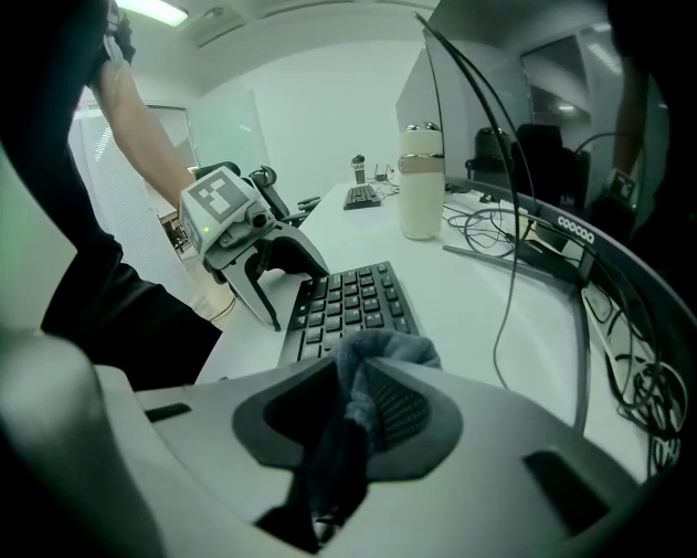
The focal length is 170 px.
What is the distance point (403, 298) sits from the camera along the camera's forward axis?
0.161m

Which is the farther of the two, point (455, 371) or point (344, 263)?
point (344, 263)

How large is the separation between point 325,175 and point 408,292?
7.293ft

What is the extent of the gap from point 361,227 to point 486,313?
0.342 metres

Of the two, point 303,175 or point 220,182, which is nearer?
point 220,182

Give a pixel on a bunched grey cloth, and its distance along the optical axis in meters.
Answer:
(386, 353), 0.112 meters

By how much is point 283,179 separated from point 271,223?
2388 millimetres

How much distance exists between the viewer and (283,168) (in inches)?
76.16

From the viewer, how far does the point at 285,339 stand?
159 mm

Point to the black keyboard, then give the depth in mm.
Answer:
(347,307), 172 mm

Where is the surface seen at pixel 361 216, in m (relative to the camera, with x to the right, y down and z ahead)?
(0.042, -0.198, 0.502)

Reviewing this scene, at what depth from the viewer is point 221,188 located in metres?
0.145

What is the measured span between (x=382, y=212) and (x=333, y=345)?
18.15 inches

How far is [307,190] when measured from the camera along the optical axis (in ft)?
6.804

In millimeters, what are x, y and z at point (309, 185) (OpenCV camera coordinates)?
(-522, -1264, 2028)

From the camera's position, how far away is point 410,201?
0.916 ft

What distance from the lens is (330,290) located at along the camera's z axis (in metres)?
0.203

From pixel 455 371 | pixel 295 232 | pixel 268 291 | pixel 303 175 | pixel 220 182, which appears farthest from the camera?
pixel 303 175

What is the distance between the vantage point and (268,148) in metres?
1.774
